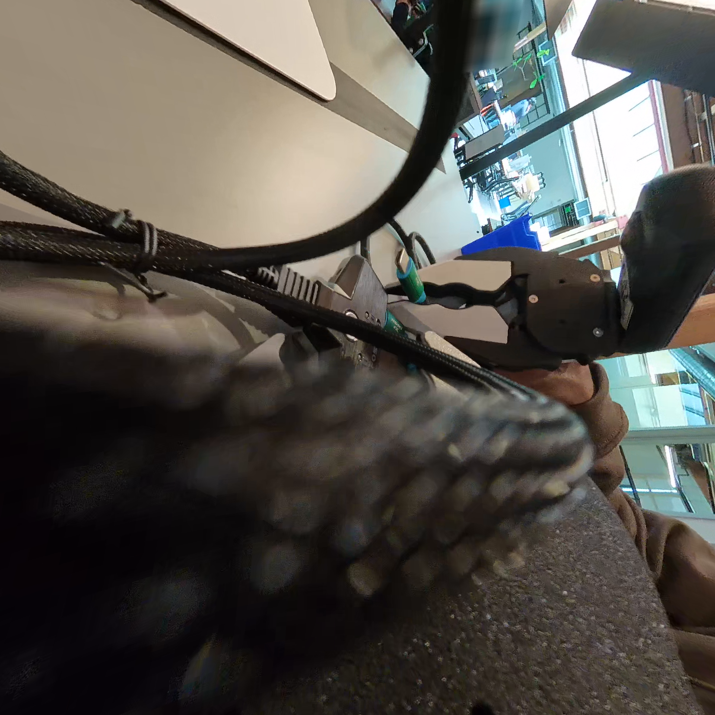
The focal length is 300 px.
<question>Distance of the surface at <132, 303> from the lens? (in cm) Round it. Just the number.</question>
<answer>10</answer>
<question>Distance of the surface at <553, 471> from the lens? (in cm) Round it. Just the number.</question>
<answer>7</answer>
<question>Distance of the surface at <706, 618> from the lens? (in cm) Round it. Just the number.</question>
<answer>28</answer>
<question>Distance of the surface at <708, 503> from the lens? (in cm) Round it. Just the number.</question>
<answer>356</answer>
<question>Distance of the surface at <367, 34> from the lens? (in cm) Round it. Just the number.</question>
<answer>34</answer>
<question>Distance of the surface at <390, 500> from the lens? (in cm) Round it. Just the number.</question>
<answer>6</answer>
